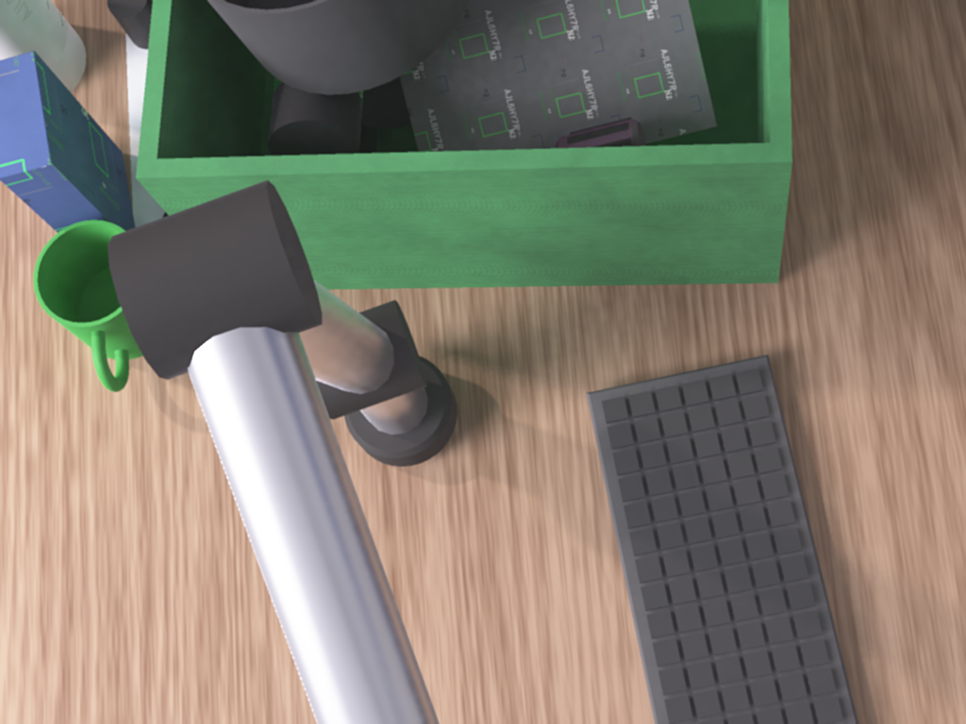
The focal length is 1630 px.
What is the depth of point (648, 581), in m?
1.099
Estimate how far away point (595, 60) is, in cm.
109.9
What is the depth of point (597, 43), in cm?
109.7
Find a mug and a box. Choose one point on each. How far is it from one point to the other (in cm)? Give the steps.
Mug: pixel (87, 296), depth ≈ 122.7 cm
Box: pixel (58, 150), depth ≈ 109.2 cm
Gap in the image plane ≈ 9.4 cm
Depth gap = 122.7 - 109.2 = 13.5 cm
Straight-line distance = sqrt(gap in the image plane^2 + depth gap^2) = sqrt(9.4^2 + 13.5^2) = 16.5 cm
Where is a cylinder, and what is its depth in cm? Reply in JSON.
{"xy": [133, 19], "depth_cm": 123.8}
